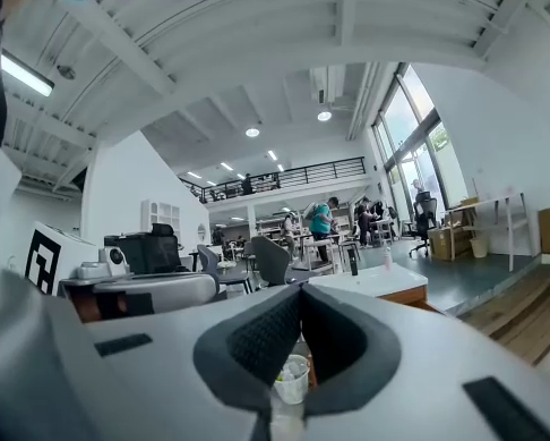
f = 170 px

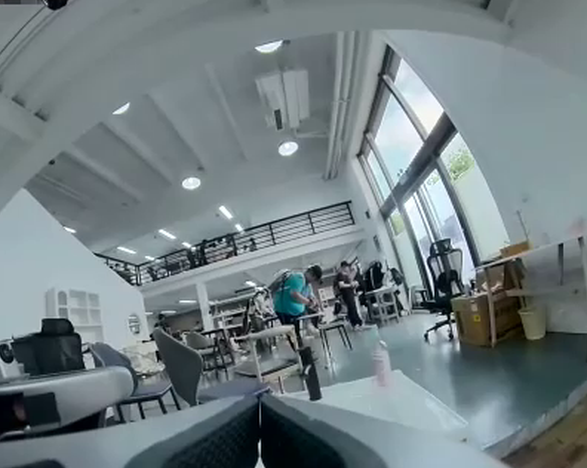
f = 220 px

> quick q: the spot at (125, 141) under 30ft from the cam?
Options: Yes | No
Yes
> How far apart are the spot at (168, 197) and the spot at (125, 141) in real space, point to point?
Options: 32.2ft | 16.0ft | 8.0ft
8.0ft
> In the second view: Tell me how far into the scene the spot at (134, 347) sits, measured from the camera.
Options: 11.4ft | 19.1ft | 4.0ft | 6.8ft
11.4ft
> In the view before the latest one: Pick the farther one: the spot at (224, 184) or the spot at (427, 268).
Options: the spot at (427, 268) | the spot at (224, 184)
the spot at (224, 184)
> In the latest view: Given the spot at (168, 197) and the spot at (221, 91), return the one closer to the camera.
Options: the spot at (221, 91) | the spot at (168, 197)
the spot at (221, 91)
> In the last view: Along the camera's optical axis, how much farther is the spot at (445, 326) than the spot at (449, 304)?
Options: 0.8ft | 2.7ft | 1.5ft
1.5ft
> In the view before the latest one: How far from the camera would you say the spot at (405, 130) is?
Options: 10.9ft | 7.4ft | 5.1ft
10.9ft
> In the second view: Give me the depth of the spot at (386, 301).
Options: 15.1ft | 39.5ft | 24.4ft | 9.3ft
15.1ft
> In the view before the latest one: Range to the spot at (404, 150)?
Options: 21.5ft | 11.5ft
11.5ft
